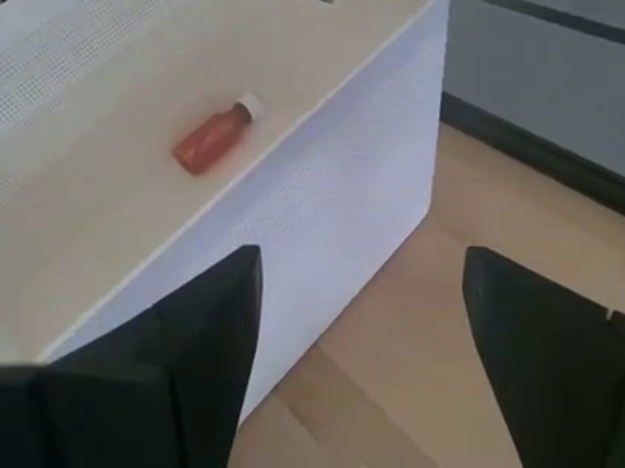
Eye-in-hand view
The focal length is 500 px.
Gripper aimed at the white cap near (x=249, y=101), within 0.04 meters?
no
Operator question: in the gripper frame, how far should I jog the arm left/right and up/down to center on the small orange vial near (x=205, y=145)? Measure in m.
Move the gripper 0.123 meters left and 0.074 meters down.
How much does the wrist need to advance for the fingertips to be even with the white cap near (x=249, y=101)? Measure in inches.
Roughly 16.8 inches ahead of the tips.
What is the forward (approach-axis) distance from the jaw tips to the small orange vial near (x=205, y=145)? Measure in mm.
Roughly 392 millimeters ahead of the tips.
